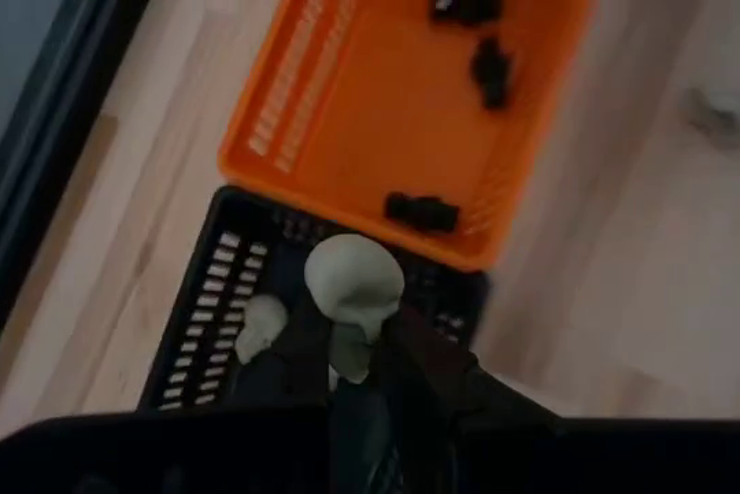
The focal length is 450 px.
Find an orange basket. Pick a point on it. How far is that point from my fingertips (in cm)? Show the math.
Where the fingertips would meet: at (381, 328), depth ≈ 11.0 cm
Orange basket: at (362, 124), depth ≈ 22.6 cm
Forward = object depth - fingertip depth = 22.6 - 11.0 = 11.6 cm
Right of the fingertips ≈ 0.1 cm
Down from the fingertips ≈ -8.4 cm
Straight-line distance = √(forward² + right² + down²) = √(11.6² + 0.1² + (-8.4)²) = 14.3 cm
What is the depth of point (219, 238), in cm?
18.5
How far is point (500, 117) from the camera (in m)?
0.213
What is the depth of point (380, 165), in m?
0.222
